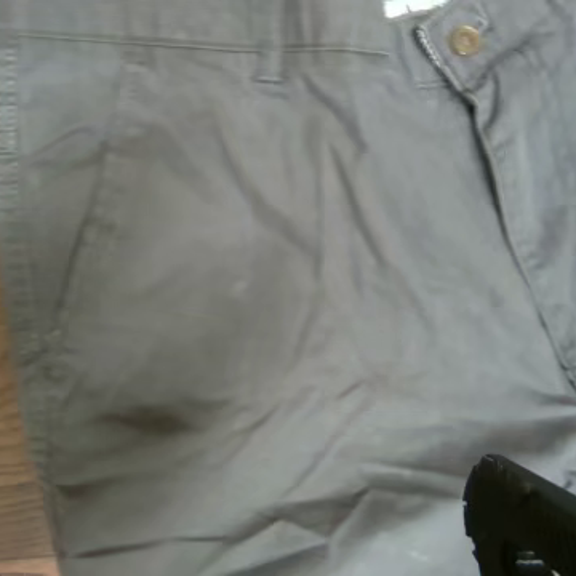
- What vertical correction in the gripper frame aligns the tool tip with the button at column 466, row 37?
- up: 7.2 centimeters
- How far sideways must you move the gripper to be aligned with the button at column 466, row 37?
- right: 12.4 centimeters
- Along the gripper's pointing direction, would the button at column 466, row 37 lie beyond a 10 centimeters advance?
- yes
